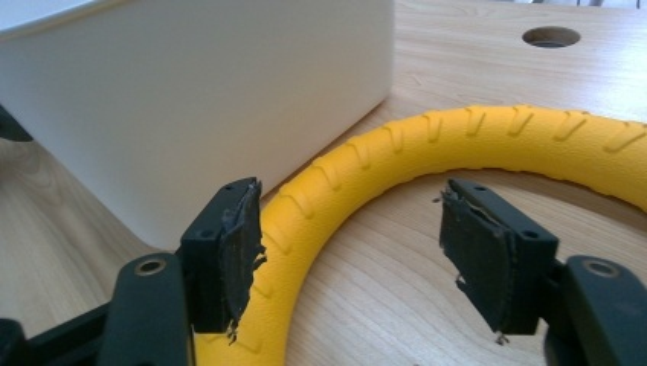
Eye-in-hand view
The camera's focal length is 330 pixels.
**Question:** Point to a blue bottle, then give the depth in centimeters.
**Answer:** Can't see any blue bottle.

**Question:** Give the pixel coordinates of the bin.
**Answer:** (189, 99)

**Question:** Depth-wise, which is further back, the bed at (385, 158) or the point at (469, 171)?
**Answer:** Not in frame.

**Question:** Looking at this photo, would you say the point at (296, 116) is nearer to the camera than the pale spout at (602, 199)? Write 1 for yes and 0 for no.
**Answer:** Not found.

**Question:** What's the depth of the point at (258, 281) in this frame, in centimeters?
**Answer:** 14.9

